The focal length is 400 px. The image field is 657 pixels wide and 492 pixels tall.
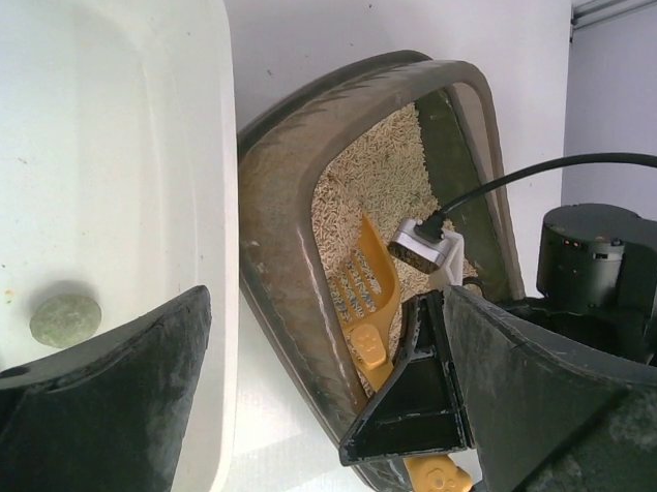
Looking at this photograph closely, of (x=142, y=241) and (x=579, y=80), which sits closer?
(x=142, y=241)

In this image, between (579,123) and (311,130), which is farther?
(579,123)

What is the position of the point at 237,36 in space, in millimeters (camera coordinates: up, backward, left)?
(160, -306, 70)

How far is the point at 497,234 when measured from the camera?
1.361ft

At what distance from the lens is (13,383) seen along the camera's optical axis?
65 mm

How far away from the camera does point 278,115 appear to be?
0.271 meters

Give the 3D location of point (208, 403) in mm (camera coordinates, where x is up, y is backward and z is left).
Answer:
(-96, -245, 73)

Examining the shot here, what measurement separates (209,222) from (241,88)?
127 mm

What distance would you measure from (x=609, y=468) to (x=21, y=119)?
0.986 ft

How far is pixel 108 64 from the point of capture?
10.07 inches

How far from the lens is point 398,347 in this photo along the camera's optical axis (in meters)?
0.270

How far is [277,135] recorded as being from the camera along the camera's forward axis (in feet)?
0.842

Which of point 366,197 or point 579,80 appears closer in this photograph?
point 366,197

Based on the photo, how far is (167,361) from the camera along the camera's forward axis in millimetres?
110

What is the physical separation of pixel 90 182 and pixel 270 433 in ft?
0.792

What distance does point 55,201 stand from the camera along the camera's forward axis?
24.4cm

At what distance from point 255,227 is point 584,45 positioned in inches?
28.50

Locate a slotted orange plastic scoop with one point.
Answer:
(367, 291)
